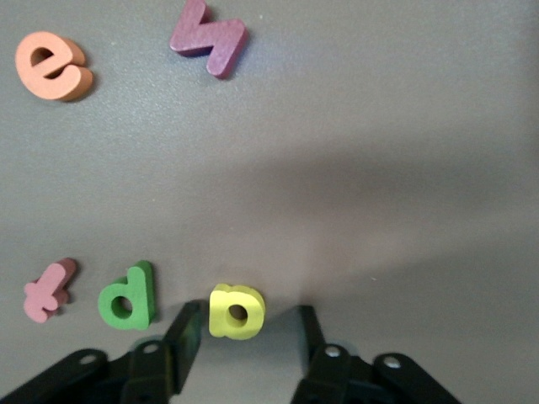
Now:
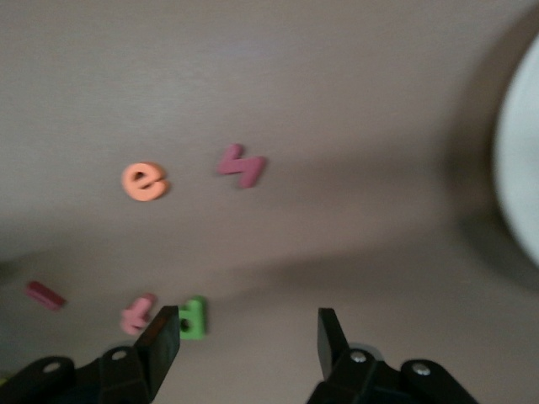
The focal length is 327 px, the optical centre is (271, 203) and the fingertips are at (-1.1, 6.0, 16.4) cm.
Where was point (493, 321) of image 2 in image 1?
out of view
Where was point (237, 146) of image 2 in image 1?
[201, 2]
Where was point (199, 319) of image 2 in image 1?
[144, 298]
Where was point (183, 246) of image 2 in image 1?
[117, 178]
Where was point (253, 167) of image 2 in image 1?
[229, 38]
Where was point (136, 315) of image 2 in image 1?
[49, 292]
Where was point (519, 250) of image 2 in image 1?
out of view
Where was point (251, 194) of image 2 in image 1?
[225, 89]
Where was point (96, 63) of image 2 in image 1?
out of view
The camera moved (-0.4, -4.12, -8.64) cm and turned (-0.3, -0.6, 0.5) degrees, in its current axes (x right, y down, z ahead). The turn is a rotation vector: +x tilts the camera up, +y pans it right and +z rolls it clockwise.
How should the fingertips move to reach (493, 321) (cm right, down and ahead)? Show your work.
Match in image 1: out of view, so can't triangulate
Depth by eye: about 22.3 cm
Right of the camera: about 15.3 cm
Down from the camera: about 8.2 cm
Offset = (right, down, depth) - fingertips = (15.3, 8.2, 22.3) - (-1.1, 6.0, 16.4) = (16.4, 2.2, 5.9) cm
Between the fingers? no
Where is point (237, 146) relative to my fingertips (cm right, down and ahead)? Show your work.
Match in image 1: (201, 2)
Lens distortion: small
With the camera's turn undone = (201, 2) rotated by (0.3, 0.6, -0.5) degrees = (203, 1)
Shift in y = 1 - 146 = -145 px
Pixels from centre = 1 - 203 = -202 px
Depth = (focal length * move down - pixels from centre * move ahead) / shift = (327 * (-4.12) - (-202) * (-8.64)) / (-145) = (-1347.24 - 1745.28) / (-145) = -3092.52 / (-145) = 21.3 cm
Right of the camera = (x - centre x) * depth / focal length = (237 - 271) * 21.3 / 327 = -2.2 cm
Down from the camera = (y - centre y) * depth / focal length = (146 - 203) * 21.3 / 327 = -3.7 cm
Offset = (right, down, depth) - fingertips = (-2.2, -3.7, 21.3) - (-1.1, 6.0, 16.4) = (-1.1, -9.7, 4.9) cm
Between the fingers? no
